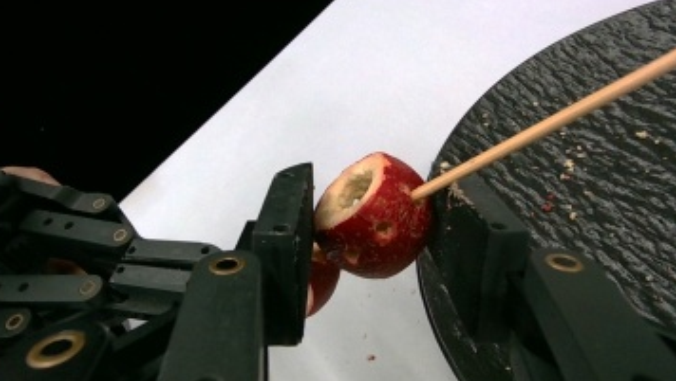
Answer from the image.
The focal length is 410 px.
Prompt: Tell me: the plate @ (x=648, y=177) or the spot at (x=477, y=110), which is nearer the camera?
Response: The plate @ (x=648, y=177).

Prompt: Work out how far the plate @ (x=648, y=177) is from the spot at (x=468, y=372). (Unit: centimetres)
Response: 10.1 cm.

Prompt: Out of the spot at (x=416, y=107) and the spot at (x=244, y=205), which one is the farther away?
Response: The spot at (x=244, y=205).

Prompt: Taking 6 cm as the threshold, is the spot at (x=468, y=372) beyond it from the camera? Write 1 for yes and 0 for no.
Response: 1

Prompt: For this image, is the camera closer to the spot at (x=616, y=264) or not, when compared with the spot at (x=384, y=29)? Write 1 for yes and 0 for no.
Response: 1

Prompt: At what distance from the camera does the spot at (x=57, y=311) appear in centimetres?
Response: 15.7 cm.

